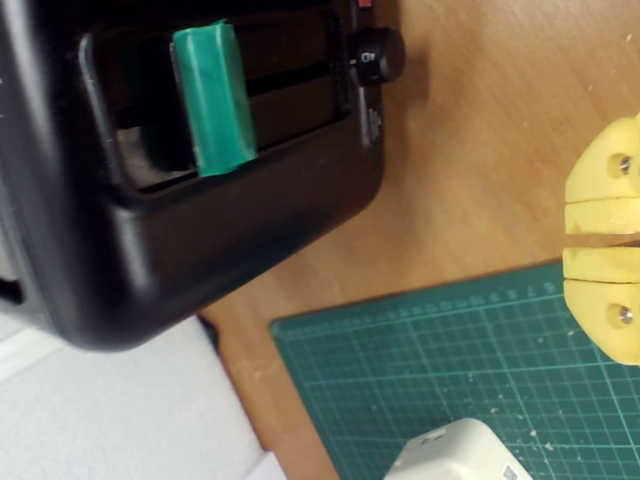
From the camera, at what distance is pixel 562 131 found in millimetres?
348

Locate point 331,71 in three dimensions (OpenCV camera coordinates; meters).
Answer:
(0.007, -0.110, 0.328)

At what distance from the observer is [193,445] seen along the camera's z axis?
0.636 meters

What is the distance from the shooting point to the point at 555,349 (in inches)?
15.81

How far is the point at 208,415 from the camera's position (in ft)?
2.175

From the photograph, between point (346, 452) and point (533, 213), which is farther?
point (346, 452)

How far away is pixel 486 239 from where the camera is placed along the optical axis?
407 millimetres

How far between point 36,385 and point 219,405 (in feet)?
0.784

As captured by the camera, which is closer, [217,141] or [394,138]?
[217,141]

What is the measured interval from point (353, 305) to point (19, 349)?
367 millimetres

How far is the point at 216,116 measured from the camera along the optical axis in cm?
21.3

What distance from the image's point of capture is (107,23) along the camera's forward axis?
0.682 feet

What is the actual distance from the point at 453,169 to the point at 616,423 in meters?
0.231

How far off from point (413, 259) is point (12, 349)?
0.434 m

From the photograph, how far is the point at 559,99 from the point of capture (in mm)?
343

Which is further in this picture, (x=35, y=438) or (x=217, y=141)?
(x=35, y=438)

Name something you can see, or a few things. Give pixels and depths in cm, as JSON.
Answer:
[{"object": "teal-green lever knob", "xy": [211, 99], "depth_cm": 21.0}, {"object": "small black dial", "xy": [375, 57], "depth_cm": 33.0}]

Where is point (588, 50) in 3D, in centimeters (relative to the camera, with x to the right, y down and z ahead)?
(16.7, -11.8, 32.3)
